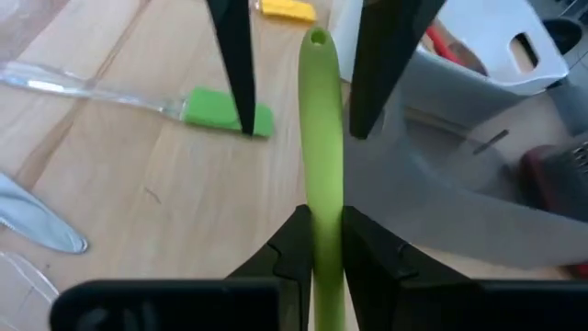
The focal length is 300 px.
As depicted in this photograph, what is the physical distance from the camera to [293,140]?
222mm

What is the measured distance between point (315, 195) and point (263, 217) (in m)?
0.089

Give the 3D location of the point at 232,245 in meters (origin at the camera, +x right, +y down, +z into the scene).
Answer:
(-0.035, 0.045, 0.169)

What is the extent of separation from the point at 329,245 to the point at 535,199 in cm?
25.3

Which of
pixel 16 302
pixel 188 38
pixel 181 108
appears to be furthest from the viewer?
pixel 188 38

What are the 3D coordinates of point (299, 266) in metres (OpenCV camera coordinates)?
(0.001, 0.021, 0.064)

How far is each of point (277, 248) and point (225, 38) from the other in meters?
0.066

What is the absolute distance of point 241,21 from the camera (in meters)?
0.090

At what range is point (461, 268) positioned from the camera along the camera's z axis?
0.210 meters

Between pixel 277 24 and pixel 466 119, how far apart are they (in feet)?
0.660

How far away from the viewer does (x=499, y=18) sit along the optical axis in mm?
308

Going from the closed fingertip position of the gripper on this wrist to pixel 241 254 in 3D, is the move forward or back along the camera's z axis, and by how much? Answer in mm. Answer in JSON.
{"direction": "forward", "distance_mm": 59}

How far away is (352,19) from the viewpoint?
23.3 cm

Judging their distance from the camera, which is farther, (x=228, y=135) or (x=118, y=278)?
(x=228, y=135)

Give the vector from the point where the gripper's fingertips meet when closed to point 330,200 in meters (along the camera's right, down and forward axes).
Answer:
(0.001, -0.007, -0.009)

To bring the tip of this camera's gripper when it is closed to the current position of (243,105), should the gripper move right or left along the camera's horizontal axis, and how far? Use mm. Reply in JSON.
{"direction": "left", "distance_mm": 29}

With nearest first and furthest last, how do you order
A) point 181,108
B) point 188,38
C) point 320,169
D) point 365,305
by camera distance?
1. point 365,305
2. point 320,169
3. point 181,108
4. point 188,38

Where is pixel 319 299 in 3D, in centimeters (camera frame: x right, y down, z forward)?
(0.8, 4.3, 9.7)

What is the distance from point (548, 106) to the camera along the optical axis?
0.369m

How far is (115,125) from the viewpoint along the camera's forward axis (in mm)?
182

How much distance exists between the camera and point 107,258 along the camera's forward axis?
0.479 feet

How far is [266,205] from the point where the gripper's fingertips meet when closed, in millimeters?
85

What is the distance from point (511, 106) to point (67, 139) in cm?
33.4

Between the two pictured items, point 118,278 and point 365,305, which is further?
point 118,278

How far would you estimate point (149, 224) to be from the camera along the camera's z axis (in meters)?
0.160

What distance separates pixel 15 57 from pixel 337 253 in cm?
22.7

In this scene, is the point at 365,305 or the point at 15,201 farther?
the point at 15,201
